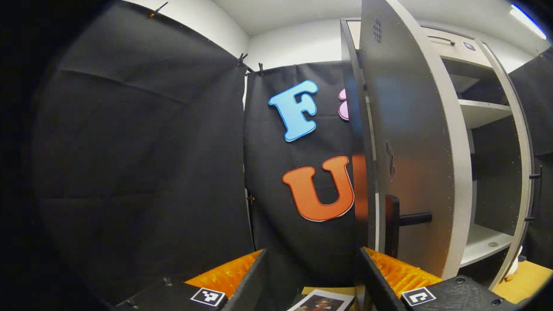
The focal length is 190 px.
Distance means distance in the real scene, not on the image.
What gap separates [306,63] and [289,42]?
0.800 meters

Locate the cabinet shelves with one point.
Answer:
(484, 108)

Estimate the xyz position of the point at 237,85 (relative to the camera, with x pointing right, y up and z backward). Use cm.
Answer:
(-21.3, 41.0, -90.8)

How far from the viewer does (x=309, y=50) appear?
1.376 metres

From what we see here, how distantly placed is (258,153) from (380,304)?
895 millimetres

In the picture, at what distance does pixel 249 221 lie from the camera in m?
0.910

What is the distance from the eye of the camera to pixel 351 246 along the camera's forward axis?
757 millimetres

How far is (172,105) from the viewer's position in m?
0.578

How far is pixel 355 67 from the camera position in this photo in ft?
1.065

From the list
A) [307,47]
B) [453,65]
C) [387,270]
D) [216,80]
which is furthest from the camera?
[307,47]

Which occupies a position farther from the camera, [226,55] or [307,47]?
[307,47]

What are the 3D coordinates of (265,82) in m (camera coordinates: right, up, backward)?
(-0.077, 0.468, -1.006)

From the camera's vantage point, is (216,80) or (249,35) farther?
(249,35)

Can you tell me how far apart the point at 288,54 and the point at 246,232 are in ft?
5.110

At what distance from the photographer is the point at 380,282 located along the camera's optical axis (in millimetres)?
71

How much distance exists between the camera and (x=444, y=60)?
0.272 m

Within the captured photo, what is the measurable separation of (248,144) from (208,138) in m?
0.256

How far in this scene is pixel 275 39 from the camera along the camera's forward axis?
152.6 cm
